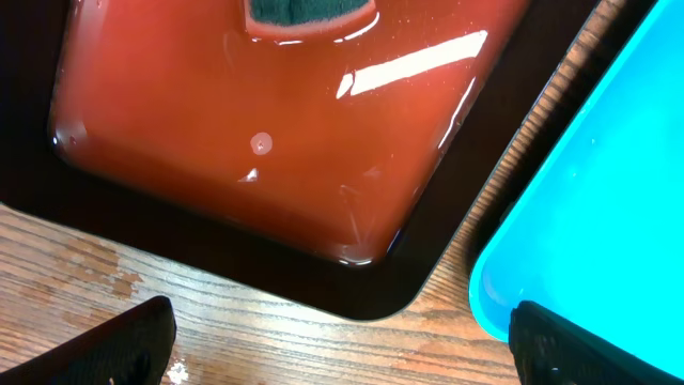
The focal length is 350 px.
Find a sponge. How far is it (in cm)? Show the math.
Position in the image: (281, 19)
Edge pixels: (246, 19), (358, 19)
Apparent span = 358 − 246 = 112 px
Real span ≈ 4.8 cm
Depth = focal length × real span / apparent span = 350 × 4.8 / 112 = 15.0 cm
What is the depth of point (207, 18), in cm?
14.5
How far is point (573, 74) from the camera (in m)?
0.17
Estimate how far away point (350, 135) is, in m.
0.17
